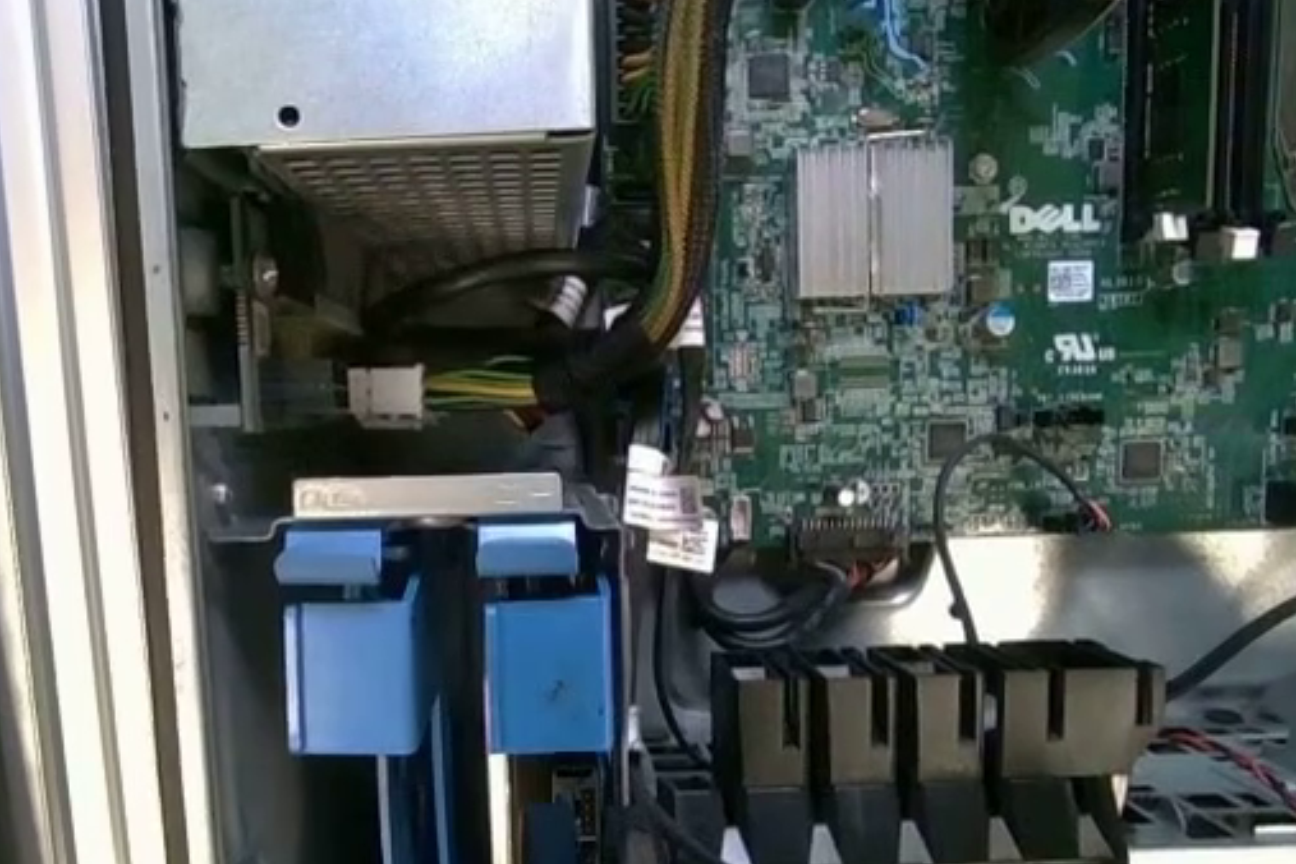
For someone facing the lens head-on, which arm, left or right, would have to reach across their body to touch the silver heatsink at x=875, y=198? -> Right
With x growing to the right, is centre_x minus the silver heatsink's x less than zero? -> Yes
